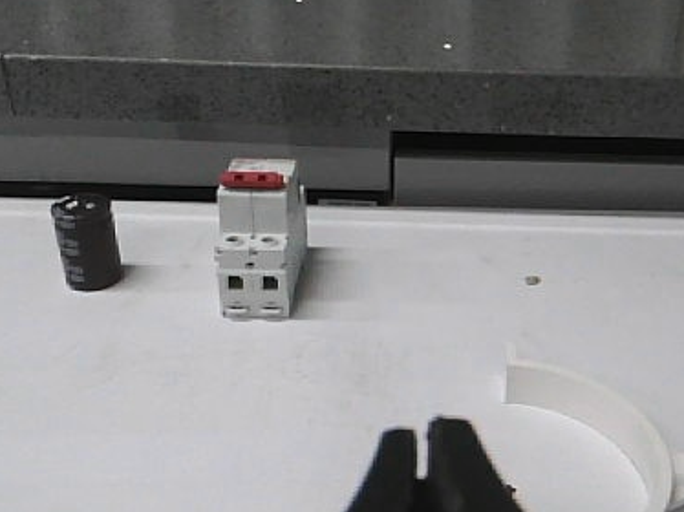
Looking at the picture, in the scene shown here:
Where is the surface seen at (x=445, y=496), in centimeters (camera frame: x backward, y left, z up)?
(-9.3, -1.1, -2.5)

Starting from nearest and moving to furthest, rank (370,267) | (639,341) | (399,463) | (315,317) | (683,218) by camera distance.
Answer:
(399,463) < (639,341) < (315,317) < (370,267) < (683,218)

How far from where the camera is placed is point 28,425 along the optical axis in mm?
408

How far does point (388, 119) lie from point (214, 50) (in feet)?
0.38

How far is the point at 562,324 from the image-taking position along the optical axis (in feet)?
1.52

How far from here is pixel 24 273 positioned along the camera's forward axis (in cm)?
52.5

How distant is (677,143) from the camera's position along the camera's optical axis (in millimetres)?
560

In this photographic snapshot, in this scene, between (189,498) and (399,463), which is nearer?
(399,463)

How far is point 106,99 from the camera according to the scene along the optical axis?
559mm

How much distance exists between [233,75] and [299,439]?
24.4 centimetres

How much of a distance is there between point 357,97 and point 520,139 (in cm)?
11.1

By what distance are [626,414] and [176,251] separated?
28.6 cm

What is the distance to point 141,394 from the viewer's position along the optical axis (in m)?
0.42

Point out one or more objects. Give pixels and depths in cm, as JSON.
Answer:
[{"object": "black cylinder", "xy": [85, 244], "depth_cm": 49.0}]

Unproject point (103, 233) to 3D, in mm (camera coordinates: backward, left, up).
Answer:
(-495, 126, 12)

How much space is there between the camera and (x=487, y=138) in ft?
1.88

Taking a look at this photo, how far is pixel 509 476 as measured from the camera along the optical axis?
1.200ft

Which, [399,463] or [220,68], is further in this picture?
[220,68]
